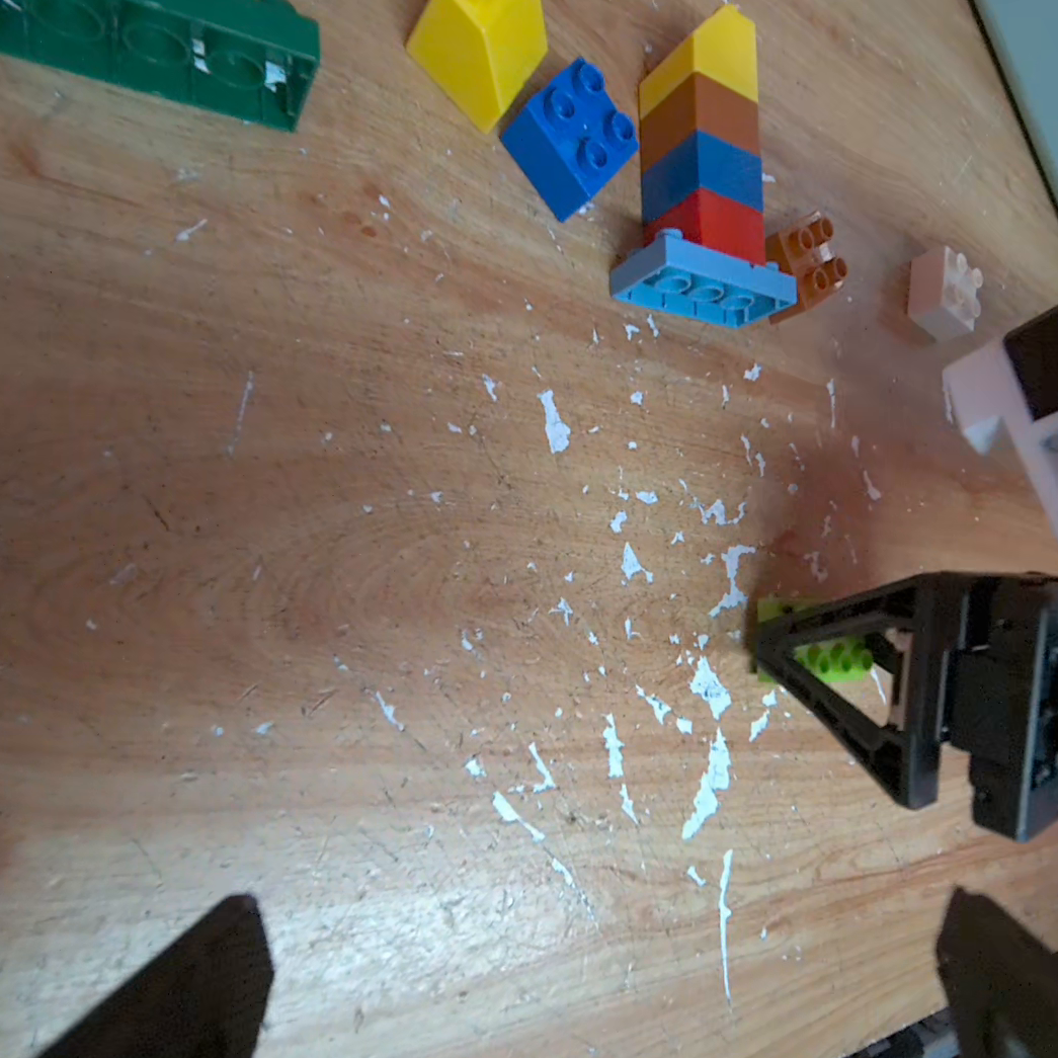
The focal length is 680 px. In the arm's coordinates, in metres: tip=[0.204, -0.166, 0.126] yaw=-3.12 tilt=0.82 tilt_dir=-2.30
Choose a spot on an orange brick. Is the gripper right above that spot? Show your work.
Orange brick: pixel (807, 264)
Spot straight below the gripper: (357, 775)
Error right in the image ≈ 0.171 m
Error up in the image ≈ 0.173 m
Image right, in the arm's axes = (cos(yaw), sin(yaw)) = (cos(-3.12), sin(-3.12)) = (-1.000, -0.022)
Image up, in the arm's axes = (-sin(yaw), cos(yaw)) = (0.022, -1.000)
Move = error right × image right + error up × image up = 0.171 × (-1.000, -0.022) + 0.173 × (0.022, -1.000) = (-0.167, -0.177) m
New position = tip + move = (0.204, -0.166) + (-0.167, -0.177) = (0.037, -0.343) m
Length of the move = √((-0.167)² + (-0.177)²) = 0.243 m
Lined up (within 0.02 m)? 0.243 ≥ 0.02, so no
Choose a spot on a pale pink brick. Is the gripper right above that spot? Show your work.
Pale pink brick: pixel (944, 290)
Spot straight below the gripper: (357, 775)
Error right in the image ≈ 0.277 m
Error up in the image ≈ 0.190 m
Image right, in the arm's axes = (cos(yaw), sin(yaw)) = (cos(-3.12), sin(-3.12)) = (-1.000, -0.022)
Image up, in the arm's axes = (-sin(yaw), cos(yaw)) = (0.022, -1.000)
Move = error right × image right + error up × image up = 0.277 × (-1.000, -0.022) + 0.190 × (0.022, -1.000) = (-0.273, -0.196) m
New position = tip + move = (0.204, -0.166) + (-0.273, -0.196) = (-0.069, -0.362) m
Length of the move = √((-0.273)² + (-0.196)²) = 0.336 m
Lined up (within 0.02 m)? 0.336 ≥ 0.02, so no
